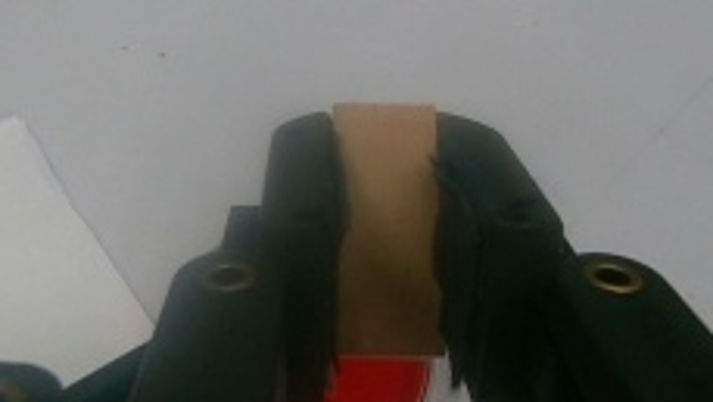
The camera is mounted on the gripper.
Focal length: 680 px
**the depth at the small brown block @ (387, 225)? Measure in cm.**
The depth is 9.8 cm.

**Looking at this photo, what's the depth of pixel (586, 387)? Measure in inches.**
Around 2.6 in.

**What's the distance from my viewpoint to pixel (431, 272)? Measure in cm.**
9.7 cm, roughly.

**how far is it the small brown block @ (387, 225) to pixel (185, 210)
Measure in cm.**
roughly 14.5 cm

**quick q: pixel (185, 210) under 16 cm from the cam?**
no

